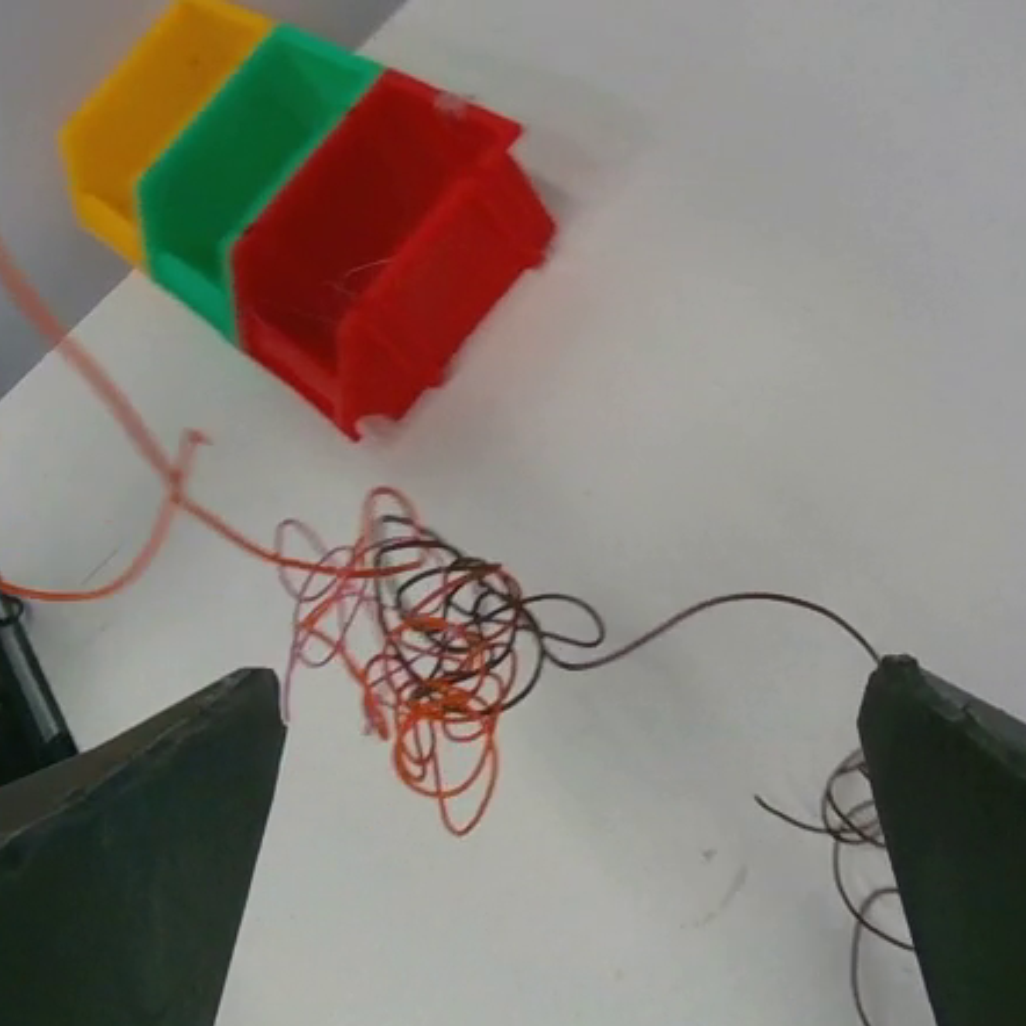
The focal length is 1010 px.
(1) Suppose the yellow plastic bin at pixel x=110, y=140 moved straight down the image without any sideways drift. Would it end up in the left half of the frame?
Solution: yes
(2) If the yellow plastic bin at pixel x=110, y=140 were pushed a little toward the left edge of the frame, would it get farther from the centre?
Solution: yes
